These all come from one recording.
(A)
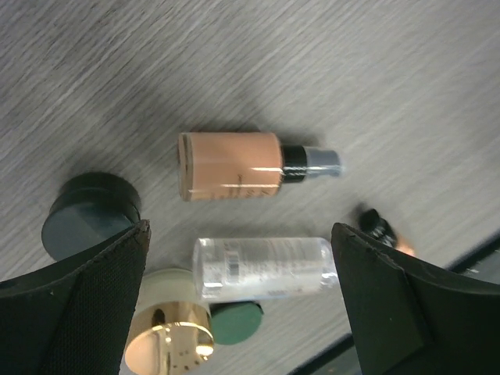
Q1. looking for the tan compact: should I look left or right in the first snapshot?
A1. Left.

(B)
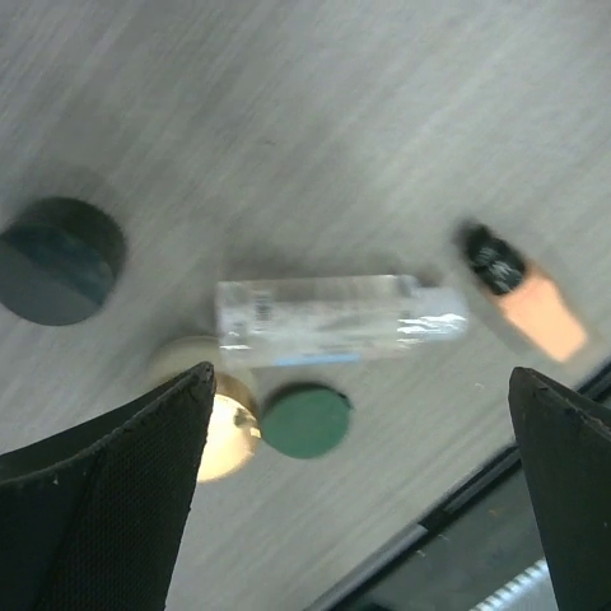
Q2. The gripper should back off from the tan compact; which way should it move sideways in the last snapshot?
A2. Left.

